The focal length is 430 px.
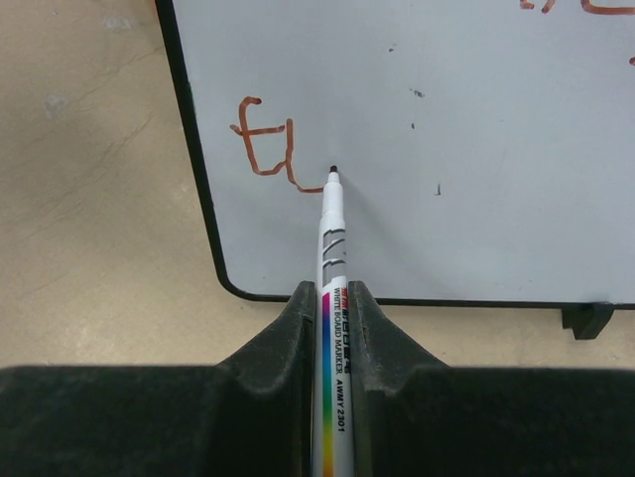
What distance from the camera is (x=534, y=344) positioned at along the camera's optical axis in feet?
0.89

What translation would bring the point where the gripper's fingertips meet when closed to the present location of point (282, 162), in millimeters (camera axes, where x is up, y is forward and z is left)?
(50, 37, 20)

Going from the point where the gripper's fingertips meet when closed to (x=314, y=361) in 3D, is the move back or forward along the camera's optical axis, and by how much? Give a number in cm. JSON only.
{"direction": "back", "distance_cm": 4.2}

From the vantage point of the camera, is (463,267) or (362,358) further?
(463,267)

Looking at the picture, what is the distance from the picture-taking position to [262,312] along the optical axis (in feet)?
0.89

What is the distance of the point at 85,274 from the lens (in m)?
0.27

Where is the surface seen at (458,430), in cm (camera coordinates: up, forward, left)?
(-1.5, 3.3, -1.1)

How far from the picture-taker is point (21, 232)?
0.27 meters

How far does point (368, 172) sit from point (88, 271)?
0.624 ft

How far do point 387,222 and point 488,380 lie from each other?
0.17 metres

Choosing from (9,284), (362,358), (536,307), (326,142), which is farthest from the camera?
(9,284)

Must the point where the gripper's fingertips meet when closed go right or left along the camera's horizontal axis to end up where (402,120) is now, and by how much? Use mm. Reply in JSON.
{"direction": "right", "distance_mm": 28}

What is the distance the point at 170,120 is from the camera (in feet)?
0.95

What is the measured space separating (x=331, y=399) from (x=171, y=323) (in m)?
0.19

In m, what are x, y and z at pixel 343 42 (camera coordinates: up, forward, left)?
(0.068, 0.150, -0.009)

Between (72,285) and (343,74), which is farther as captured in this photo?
(72,285)

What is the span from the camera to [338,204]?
0.16 meters

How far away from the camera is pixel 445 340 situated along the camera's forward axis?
0.889 ft

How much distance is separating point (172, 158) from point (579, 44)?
0.23 meters

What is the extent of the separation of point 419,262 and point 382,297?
34 mm

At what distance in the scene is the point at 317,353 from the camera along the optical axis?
4.59 inches

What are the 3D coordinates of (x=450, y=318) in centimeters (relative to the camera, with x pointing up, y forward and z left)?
(-5.2, 27.4, -8.6)

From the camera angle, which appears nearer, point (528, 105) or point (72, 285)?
point (528, 105)

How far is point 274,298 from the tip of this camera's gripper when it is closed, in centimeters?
10.5

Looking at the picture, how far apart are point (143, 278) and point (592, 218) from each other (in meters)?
0.25

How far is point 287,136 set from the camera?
177 millimetres

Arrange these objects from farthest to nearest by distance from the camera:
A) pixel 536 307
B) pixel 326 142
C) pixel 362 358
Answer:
1. pixel 536 307
2. pixel 326 142
3. pixel 362 358
